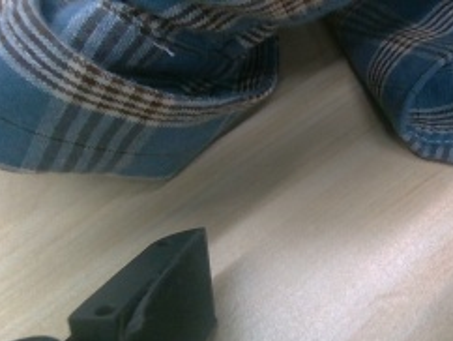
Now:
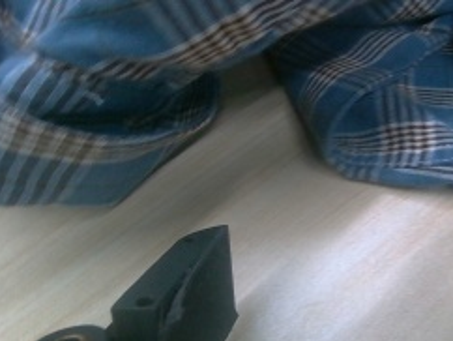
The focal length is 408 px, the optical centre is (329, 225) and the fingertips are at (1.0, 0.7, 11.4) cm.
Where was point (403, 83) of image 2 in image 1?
out of view
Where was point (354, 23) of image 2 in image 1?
out of view
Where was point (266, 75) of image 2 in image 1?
[327, 46]
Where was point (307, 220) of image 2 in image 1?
[380, 201]
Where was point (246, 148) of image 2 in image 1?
[308, 123]
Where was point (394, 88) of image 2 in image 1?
out of view
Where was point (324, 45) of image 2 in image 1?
[394, 13]
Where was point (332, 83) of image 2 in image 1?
[407, 52]
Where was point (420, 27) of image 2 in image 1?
out of view
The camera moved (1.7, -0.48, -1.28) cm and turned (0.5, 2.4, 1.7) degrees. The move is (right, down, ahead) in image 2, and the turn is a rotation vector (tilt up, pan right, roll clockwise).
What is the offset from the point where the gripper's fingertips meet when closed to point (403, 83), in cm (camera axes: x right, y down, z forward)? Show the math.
Same point in image 1: out of view, so can't triangulate
Depth ~ 15.3 cm
Right of the camera = (x - centre x) * depth / focal length = (403 - 329) * 15.3 / 408 = 2.8 cm
Down from the camera = (y - centre y) * depth / focal length = (83 - 225) * 15.3 / 408 = -5.3 cm
Offset = (right, down, depth) - fingertips = (2.8, -5.3, 15.3) - (1.0, 0.7, 11.4) = (1.8, -6.0, 3.9) cm
Between the fingers? no
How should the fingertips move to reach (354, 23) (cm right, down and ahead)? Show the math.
Same point in image 1: out of view, so can't triangulate
Depth ~ 14.8 cm
Right of the camera = (x - centre x) * depth / focal length = (354 - 329) * 14.8 / 408 = 0.9 cm
Down from the camera = (y - centre y) * depth / focal length = (23 - 225) * 14.8 / 408 = -7.3 cm
Offset = (right, down, depth) - fingertips = (0.9, -7.3, 14.8) - (1.0, 0.7, 11.4) = (-0.1, -8.0, 3.4) cm
Between the fingers? no
